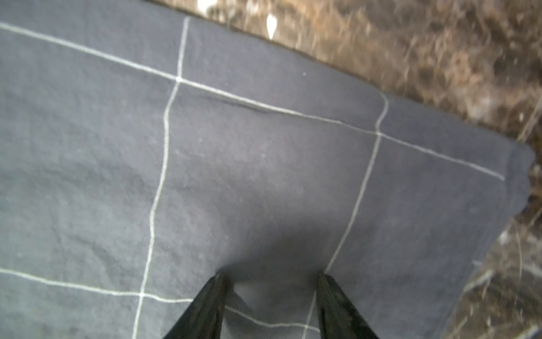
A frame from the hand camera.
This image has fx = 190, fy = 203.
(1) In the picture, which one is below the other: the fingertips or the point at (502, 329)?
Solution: In the picture, the point at (502, 329) is below the fingertips.
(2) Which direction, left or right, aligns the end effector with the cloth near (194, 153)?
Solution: From what I can see, left.
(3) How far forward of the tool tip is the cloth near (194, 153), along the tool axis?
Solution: Around 0.8 inches to go.
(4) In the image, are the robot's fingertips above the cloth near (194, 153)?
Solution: No.
